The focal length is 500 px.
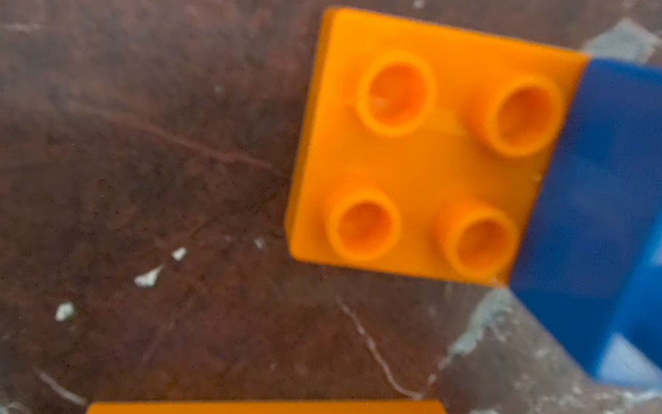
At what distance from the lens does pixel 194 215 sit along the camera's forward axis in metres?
0.077

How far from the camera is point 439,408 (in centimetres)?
9.5

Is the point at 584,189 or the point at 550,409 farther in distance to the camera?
the point at 550,409

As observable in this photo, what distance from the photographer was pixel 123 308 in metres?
0.080

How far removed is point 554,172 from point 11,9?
0.075 m

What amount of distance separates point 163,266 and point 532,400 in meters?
0.072

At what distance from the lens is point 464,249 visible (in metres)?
0.072

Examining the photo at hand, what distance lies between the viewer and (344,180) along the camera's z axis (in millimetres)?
67

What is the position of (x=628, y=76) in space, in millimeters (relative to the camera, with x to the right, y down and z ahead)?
(33, -14, 62)

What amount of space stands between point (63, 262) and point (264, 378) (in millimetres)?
39

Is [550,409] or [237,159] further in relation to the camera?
[550,409]

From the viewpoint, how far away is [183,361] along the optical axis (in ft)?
0.280

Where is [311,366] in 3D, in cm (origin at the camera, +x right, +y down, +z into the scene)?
(-0.4, 2.6, 9.0)

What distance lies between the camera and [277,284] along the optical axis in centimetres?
8.3

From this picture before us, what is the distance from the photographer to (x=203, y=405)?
0.087 metres

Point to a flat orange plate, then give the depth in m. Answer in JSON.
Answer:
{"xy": [423, 150], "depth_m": 0.067}

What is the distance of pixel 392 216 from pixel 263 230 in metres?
0.023
